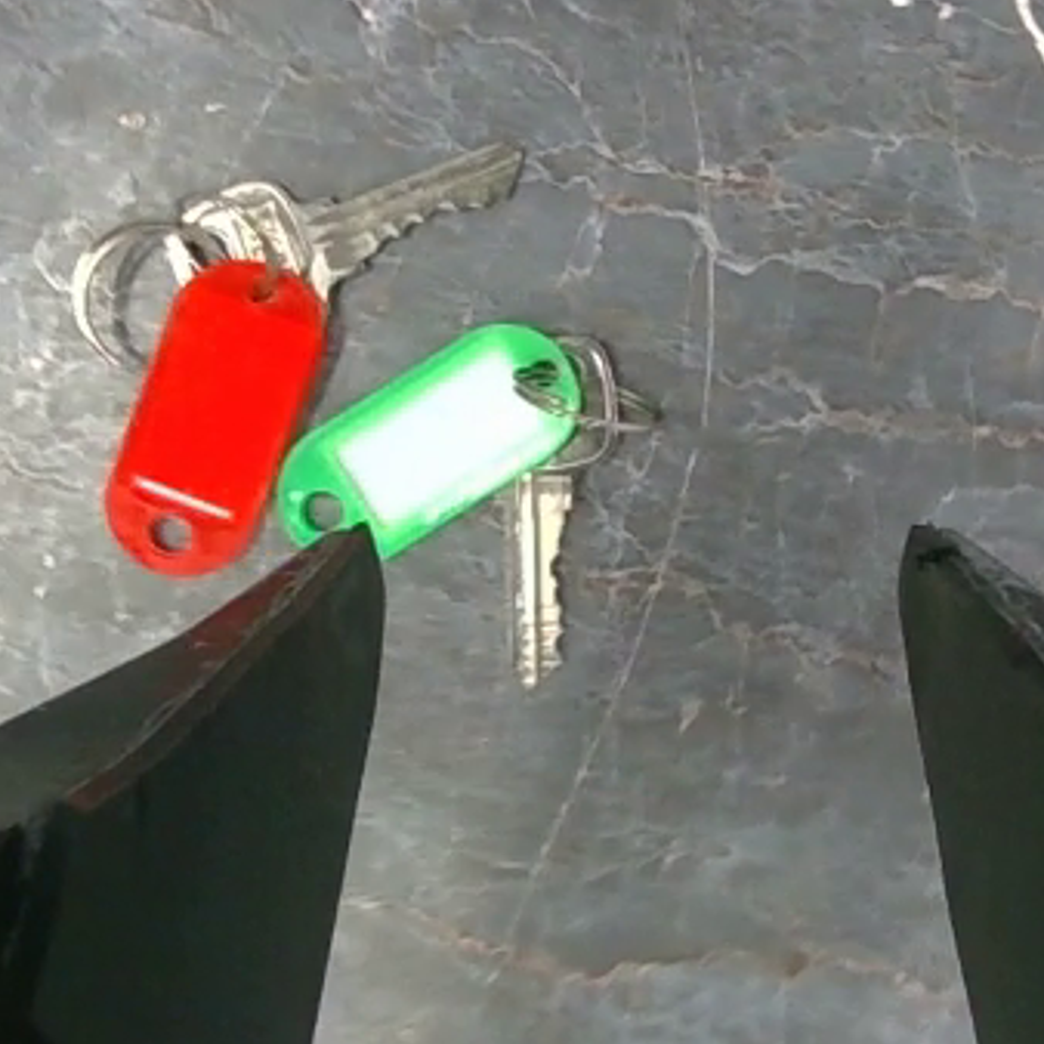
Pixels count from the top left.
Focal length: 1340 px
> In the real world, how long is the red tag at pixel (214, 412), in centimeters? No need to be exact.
The estimated length of the red tag at pixel (214, 412) is 5 centimeters.
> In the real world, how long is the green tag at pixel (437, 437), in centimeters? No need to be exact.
The estimated length of the green tag at pixel (437, 437) is 5 centimeters.
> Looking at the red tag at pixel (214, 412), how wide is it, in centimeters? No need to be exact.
The red tag at pixel (214, 412) is approximately 2 centimeters in width.
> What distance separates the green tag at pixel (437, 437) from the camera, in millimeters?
Looking through the camera, the green tag at pixel (437, 437) is about 197 millimeters away.
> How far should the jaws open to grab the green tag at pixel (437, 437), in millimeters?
Measured across, the green tag at pixel (437, 437) comes to 23 millimeters.
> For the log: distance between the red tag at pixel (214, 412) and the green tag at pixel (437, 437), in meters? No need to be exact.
Between the red tag at pixel (214, 412) and the green tag at pixel (437, 437), the distance is 0.03 meters.
